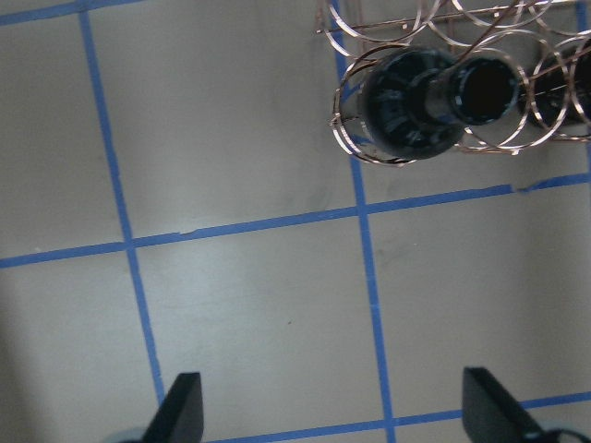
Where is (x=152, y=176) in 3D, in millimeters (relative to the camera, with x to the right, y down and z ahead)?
(-151, -43, 436)

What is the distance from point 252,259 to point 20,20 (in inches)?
12.91

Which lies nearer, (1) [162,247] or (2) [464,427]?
(2) [464,427]

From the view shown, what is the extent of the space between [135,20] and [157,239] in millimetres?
217

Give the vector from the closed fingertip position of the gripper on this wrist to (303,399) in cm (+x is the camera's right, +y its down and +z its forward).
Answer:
(-0.8, 13.8, 30.9)

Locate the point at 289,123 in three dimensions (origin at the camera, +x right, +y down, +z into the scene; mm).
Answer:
(-12, -96, 427)

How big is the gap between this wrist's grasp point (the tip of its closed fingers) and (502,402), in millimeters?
62

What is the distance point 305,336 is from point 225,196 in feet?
0.56

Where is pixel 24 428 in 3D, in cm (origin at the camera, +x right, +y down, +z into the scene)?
(-31.3, 23.8, 47.8)

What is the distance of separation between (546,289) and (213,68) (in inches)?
16.12

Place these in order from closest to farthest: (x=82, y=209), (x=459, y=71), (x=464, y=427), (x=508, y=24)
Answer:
(x=464, y=427), (x=459, y=71), (x=508, y=24), (x=82, y=209)

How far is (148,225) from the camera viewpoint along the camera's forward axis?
0.44 m

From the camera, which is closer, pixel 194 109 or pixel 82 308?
pixel 194 109

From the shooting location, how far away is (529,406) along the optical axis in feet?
1.53

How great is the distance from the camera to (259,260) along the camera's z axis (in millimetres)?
447

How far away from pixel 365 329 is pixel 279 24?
323mm

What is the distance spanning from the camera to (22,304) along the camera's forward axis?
45.7cm

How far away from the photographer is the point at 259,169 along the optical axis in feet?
1.42

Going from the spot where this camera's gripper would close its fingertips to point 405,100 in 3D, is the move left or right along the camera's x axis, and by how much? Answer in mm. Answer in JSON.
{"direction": "right", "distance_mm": 51}

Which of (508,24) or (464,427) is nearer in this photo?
(464,427)

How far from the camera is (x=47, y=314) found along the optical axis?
1.503ft

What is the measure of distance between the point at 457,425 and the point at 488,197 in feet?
0.83

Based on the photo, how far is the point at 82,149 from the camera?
43.3 cm

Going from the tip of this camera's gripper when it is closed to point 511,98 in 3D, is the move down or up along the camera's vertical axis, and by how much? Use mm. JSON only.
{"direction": "up", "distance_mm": 111}

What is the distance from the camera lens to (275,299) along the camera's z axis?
1.485 ft

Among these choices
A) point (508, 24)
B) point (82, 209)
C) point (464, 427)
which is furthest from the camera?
point (82, 209)

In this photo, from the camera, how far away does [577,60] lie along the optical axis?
313 mm
